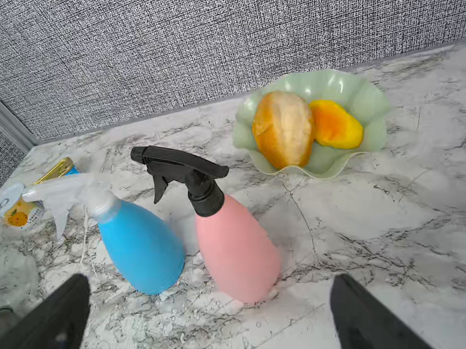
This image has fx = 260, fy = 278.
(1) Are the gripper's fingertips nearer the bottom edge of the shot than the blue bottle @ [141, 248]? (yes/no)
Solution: yes
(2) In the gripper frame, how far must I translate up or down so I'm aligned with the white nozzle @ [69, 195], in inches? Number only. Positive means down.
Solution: 3.3
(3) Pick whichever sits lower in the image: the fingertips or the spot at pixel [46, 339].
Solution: the spot at pixel [46, 339]
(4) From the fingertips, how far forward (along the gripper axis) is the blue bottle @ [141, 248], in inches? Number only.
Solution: 6.5
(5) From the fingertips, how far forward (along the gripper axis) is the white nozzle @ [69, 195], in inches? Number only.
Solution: 6.4
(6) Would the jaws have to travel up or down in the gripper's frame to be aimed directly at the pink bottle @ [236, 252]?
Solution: down
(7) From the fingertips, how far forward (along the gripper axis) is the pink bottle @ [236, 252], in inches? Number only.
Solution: 5.1
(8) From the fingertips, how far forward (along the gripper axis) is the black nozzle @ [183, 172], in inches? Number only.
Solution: 5.5
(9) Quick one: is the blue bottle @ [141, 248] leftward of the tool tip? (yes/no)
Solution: yes
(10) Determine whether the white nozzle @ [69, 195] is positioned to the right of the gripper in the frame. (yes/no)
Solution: no
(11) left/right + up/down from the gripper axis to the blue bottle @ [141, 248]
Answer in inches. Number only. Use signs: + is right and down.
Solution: -3.5, 6.2
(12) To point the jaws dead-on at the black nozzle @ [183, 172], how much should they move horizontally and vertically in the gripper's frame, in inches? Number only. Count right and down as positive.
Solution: -1.1, 1.6
